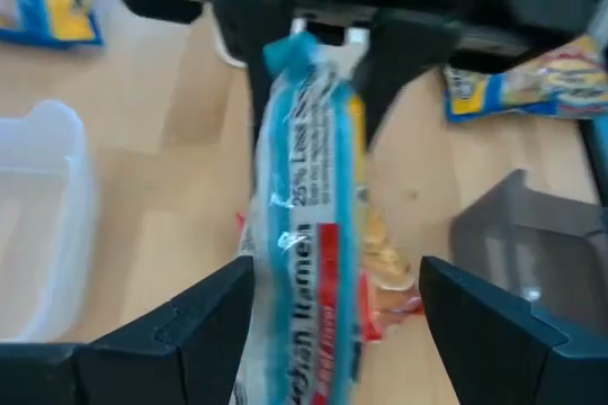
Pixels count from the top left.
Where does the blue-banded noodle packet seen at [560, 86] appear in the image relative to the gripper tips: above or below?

The blue-banded noodle packet seen at [560, 86] appears above the gripper tips in the image.

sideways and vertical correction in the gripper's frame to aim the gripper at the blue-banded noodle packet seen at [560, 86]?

It's 0.286 meters to the right and 0.044 meters up.

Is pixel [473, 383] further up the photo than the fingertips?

Nope.

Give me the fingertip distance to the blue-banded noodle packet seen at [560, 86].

Close to 0.448 meters.

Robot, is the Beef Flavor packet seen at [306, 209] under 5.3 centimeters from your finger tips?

Yep

